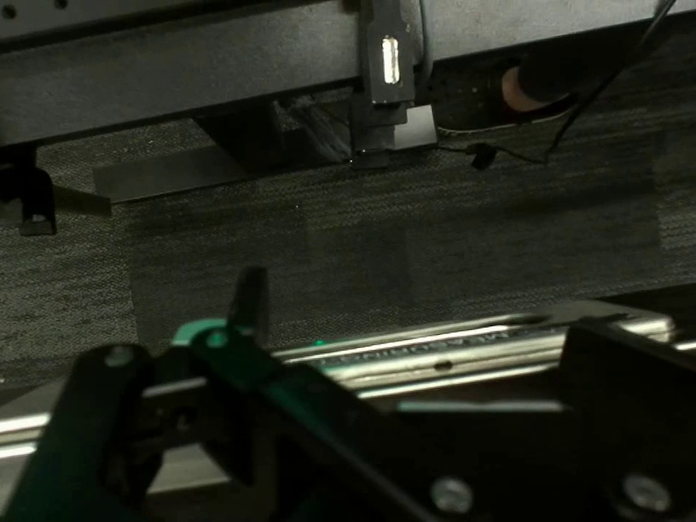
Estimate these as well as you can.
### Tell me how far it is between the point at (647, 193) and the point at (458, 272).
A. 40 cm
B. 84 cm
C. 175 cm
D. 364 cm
A.

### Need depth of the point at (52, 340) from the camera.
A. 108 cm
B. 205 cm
A.

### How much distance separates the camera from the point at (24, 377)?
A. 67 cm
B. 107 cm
B.

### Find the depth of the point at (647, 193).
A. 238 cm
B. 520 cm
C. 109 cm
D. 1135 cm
C.

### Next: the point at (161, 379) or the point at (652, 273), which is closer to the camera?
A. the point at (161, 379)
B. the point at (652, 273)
A.

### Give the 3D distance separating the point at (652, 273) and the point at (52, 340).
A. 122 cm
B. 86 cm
A.

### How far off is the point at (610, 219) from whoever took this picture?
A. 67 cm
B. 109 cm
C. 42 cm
B.

